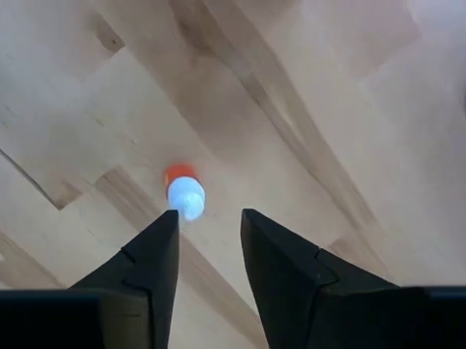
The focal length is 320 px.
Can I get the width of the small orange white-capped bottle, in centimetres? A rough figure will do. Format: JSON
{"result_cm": 2}
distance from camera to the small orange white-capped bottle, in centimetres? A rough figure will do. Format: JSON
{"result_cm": 15}
